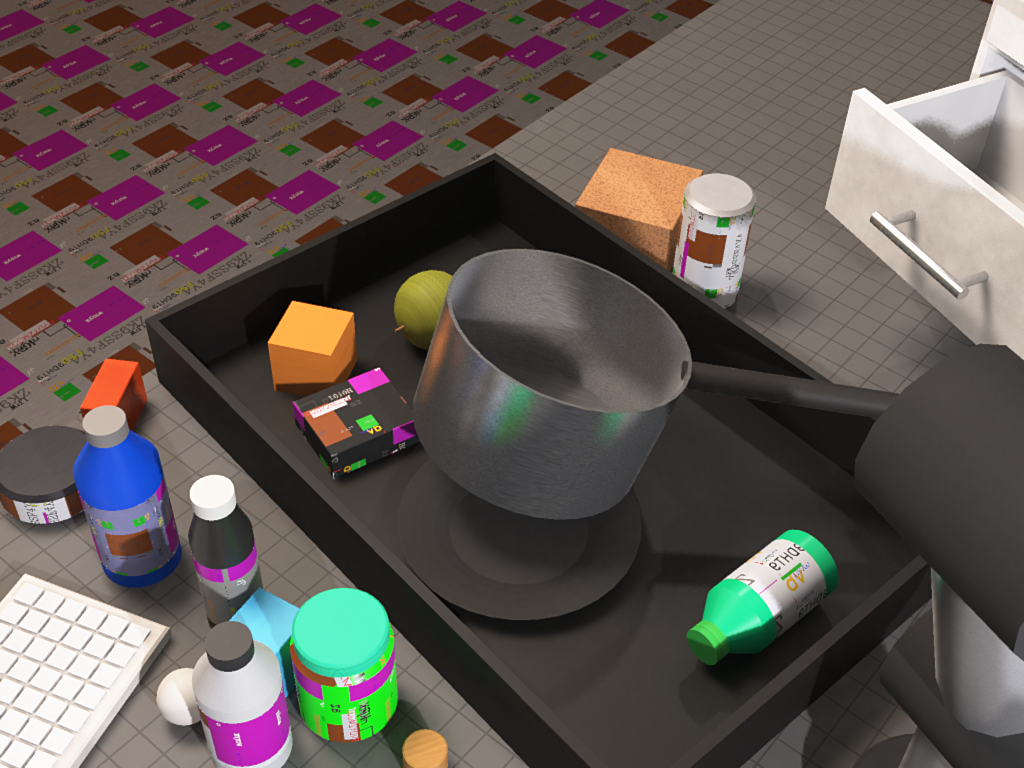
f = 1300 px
the depth at the bottle at 764,597? (Unit: millimeters)

948

The jar at 344,664 is how far from the camera? (Unit: millimeters)

855

I'm checking: the can at 41,475 further than 600 millimetres from the camera?

yes

Please identify which of the surface at 726,412 and the surface at 611,133 is nearest the camera.

surface at 726,412

What's the range from the camera to the surface at 682,666? (Unit: millimeters)

969

Estimate the distance between the camera and the surface at 843,411. (Unit: millimeters)

1017

Range to the surface at 395,584? (Unit: millimeters)

948

